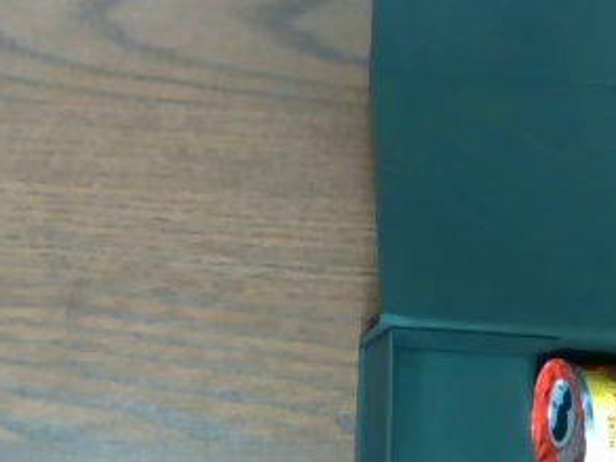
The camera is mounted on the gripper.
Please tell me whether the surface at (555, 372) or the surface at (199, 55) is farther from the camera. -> surface at (199, 55)
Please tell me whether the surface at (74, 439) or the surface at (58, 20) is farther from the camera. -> surface at (58, 20)
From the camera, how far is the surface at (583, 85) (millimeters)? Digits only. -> 412
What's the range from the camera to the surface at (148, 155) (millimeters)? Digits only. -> 399
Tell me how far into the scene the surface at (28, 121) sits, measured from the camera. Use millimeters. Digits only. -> 401
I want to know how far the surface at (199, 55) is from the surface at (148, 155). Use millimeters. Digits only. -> 69
